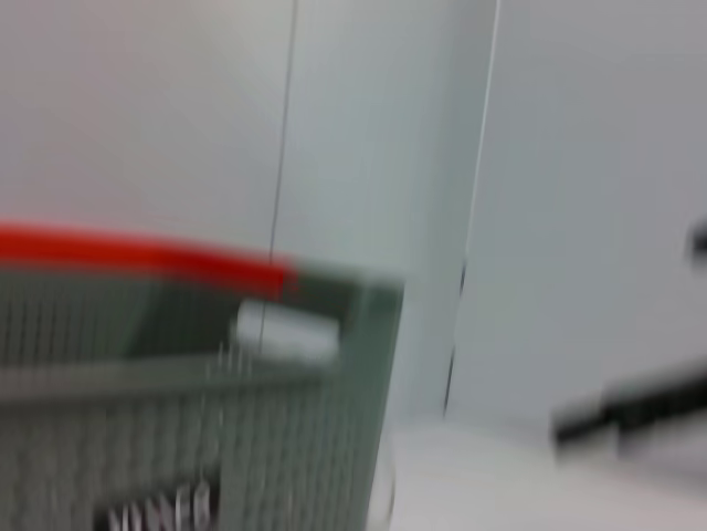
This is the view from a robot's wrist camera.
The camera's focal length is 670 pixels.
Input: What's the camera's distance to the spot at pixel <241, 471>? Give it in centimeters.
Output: Roughly 29.4 centimeters.
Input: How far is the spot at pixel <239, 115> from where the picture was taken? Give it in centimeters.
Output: Roughly 59.5 centimeters.
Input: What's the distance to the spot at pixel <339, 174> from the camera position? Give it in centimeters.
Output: Roughly 71.3 centimeters.
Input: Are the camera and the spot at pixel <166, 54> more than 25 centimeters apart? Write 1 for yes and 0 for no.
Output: 1
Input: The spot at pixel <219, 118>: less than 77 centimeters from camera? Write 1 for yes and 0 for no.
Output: 1
